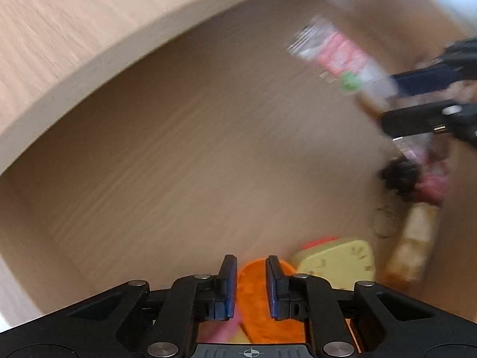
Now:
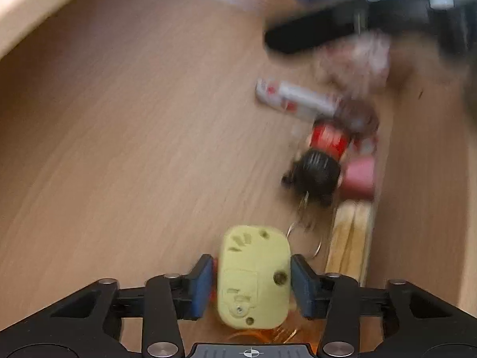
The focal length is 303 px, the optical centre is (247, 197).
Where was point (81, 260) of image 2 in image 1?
[199, 189]
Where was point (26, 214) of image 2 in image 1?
[154, 140]
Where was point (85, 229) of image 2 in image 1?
[208, 166]
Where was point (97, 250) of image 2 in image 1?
[216, 185]
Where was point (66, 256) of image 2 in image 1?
[187, 183]
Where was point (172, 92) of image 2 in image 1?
[293, 82]
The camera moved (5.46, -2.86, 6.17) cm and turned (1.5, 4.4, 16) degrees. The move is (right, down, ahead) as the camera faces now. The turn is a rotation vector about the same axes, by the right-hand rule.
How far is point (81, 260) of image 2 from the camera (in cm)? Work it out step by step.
Same point in image 1: (199, 189)
Lens distortion: too large to triangulate
Depth ~ 17.6 cm
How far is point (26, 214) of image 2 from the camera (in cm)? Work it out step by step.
Same point in image 1: (154, 140)
Lens distortion: too large to triangulate
Depth ~ 17.6 cm
